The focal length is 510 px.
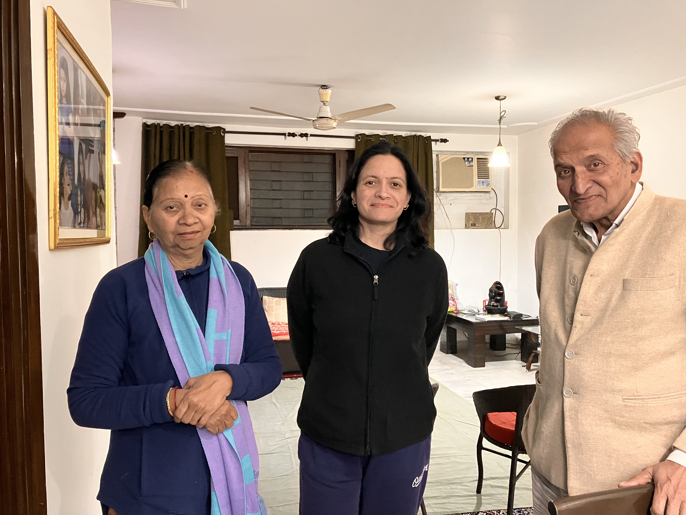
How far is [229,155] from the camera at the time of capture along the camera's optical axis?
6094 millimetres

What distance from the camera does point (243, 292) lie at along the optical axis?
4.41 ft

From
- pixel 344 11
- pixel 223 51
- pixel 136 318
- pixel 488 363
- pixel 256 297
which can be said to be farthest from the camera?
pixel 488 363

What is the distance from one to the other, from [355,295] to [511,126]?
5555 mm

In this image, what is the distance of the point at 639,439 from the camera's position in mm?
1164

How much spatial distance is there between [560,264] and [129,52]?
3425 millimetres

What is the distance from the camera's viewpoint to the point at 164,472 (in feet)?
3.74

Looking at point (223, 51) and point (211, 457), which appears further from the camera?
point (223, 51)

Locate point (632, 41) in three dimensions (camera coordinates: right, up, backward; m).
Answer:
(2.01, 1.50, -3.51)

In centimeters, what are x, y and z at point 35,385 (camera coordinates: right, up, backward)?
(-71, -29, -116)

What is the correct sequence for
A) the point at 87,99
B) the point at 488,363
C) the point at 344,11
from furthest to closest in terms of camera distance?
1. the point at 488,363
2. the point at 344,11
3. the point at 87,99

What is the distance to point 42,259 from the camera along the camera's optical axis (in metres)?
1.27

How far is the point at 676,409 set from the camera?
115 centimetres

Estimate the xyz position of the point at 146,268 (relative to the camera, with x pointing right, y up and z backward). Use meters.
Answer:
(-0.48, -0.03, -1.22)

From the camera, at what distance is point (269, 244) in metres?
6.25

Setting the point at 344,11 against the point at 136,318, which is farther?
the point at 344,11

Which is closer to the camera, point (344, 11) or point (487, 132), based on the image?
point (344, 11)

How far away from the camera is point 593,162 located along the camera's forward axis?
3.95ft

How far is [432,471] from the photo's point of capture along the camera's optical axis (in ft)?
10.2

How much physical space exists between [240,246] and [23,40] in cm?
511

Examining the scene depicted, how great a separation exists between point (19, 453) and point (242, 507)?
0.51 metres

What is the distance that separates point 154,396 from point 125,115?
5.16 m

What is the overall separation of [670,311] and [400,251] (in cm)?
73
